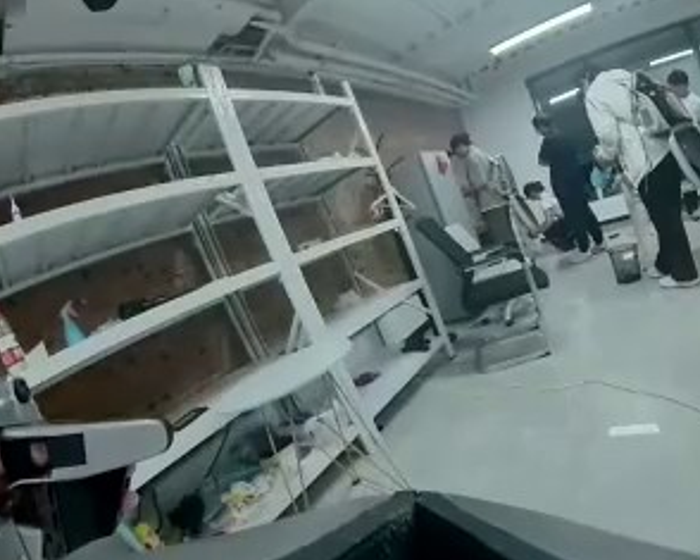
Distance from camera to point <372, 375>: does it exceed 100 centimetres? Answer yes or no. yes
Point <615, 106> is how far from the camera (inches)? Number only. 66.7
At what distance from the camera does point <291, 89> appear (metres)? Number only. 2.930
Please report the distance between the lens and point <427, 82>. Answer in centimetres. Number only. 390.2
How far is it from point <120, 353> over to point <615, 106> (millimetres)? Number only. 2989
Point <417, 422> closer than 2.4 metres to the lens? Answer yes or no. yes
